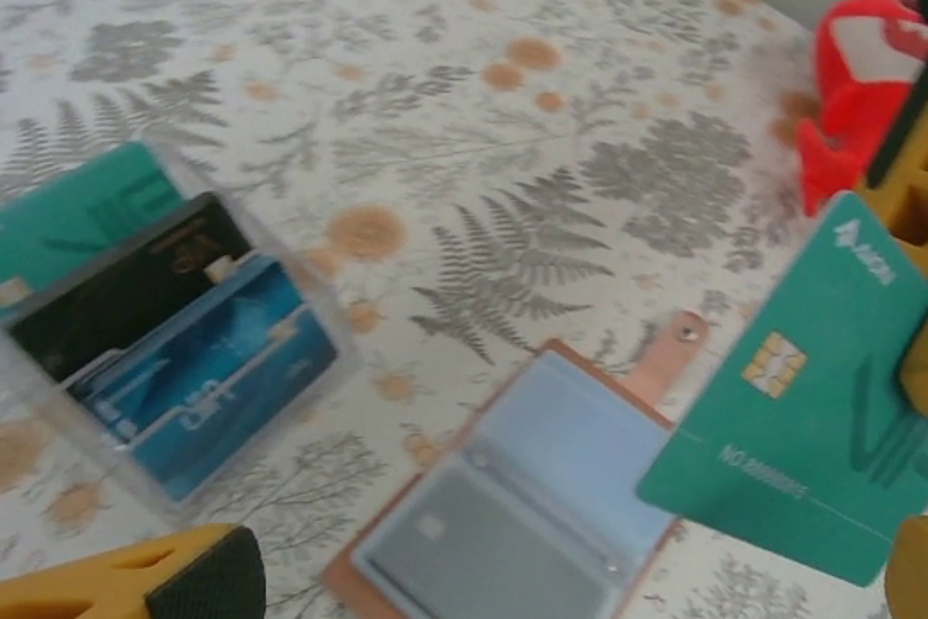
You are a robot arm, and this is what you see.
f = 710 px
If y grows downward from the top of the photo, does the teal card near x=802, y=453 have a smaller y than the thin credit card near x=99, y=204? No
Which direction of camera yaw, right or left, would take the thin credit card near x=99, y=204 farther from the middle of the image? Right
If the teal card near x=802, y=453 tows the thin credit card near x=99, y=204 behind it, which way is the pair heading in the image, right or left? Right
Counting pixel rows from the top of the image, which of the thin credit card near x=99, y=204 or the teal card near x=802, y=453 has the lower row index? The thin credit card
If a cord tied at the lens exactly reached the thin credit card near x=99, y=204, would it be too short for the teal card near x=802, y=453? No
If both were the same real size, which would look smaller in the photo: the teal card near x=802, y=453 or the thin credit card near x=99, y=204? The thin credit card
